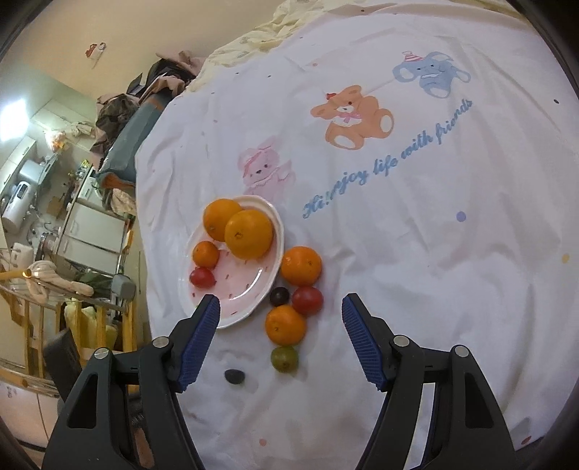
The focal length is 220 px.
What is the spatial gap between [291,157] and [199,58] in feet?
4.13

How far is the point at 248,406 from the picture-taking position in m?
0.21

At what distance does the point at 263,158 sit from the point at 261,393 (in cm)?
33.9

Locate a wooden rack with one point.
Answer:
(54, 307)

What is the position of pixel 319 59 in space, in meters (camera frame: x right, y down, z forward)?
(0.081, -0.380, 0.348)

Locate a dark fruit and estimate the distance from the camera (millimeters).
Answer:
[234,376], 230 millimeters

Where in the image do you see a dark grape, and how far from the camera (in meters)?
(279, 295), 0.243 meters

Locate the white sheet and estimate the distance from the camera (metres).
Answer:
(416, 253), 0.181 metres

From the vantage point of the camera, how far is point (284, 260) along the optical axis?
23.5 centimetres

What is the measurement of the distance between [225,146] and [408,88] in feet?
1.15

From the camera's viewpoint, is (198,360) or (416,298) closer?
(198,360)

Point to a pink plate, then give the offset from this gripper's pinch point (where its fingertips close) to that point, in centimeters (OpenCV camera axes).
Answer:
(249, 285), offset (-4.2, 2.2, 15.8)

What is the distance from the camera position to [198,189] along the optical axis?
421mm

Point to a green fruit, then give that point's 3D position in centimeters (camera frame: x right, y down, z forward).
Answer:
(284, 359), at (0.4, 11.9, 20.3)

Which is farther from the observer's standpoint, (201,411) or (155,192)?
(155,192)

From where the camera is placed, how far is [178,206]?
436 mm

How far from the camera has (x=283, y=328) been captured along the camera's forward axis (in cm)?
21.3

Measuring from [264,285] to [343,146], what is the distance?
0.20 m

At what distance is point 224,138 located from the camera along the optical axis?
1.387ft

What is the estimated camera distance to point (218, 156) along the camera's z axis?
40.3 cm

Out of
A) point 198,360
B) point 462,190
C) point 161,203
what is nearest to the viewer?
point 198,360

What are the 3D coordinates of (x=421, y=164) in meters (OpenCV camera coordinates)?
(0.151, -0.082, 0.196)

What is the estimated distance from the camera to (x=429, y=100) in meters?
0.20
